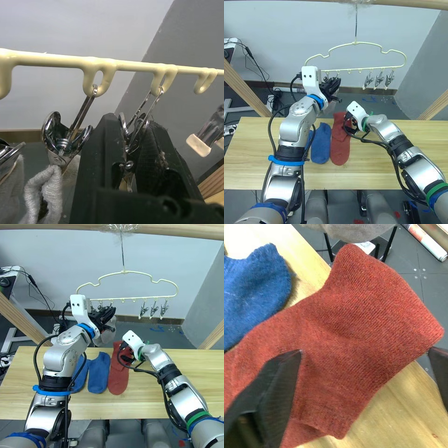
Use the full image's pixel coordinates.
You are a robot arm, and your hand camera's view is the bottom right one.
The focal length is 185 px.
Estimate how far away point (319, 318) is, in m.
0.12
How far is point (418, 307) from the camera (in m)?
0.10
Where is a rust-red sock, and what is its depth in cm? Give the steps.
Pixel: (354, 330)
Edge pixels: (266, 321), (352, 423)
Size in pixels = √((352 − 266)² + (423 − 321)²) = 133 px
Real size ≈ 8.6 cm
Depth = focal length × real size ÷ size in pixels = 185 × 8.6 ÷ 133 = 12.0 cm
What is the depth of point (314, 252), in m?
0.16
